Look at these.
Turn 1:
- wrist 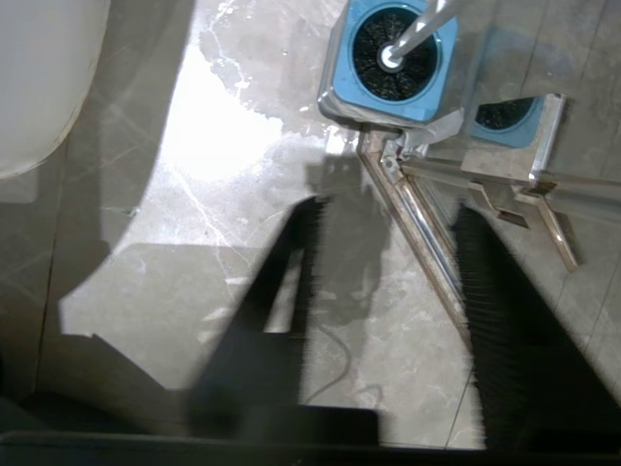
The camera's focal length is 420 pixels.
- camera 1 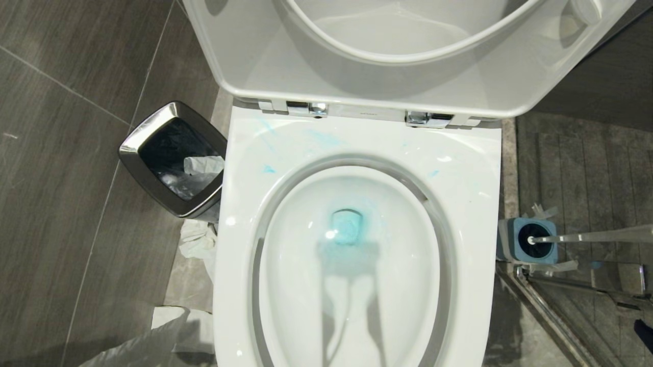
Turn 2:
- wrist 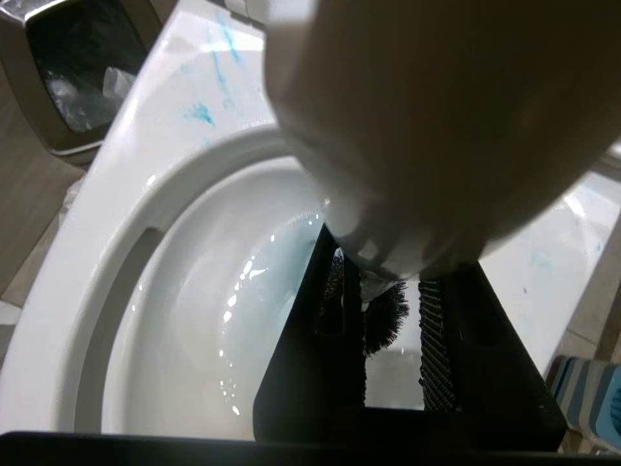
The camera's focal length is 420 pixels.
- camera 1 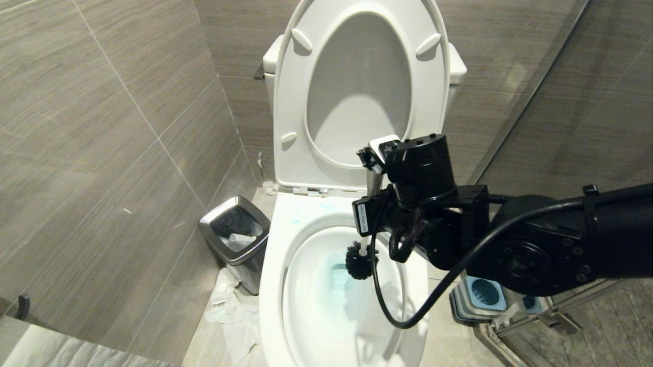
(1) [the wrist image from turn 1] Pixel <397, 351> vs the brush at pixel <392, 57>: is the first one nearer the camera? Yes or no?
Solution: No
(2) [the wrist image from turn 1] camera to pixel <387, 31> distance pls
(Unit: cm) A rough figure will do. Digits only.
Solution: 36
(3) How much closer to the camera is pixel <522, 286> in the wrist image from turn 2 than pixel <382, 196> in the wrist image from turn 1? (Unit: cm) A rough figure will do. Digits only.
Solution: 26
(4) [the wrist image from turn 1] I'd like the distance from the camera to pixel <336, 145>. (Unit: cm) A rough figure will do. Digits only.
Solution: 55
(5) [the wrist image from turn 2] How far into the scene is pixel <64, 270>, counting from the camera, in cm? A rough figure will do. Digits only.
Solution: 33
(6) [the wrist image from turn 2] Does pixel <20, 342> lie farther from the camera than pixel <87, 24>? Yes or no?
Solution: No
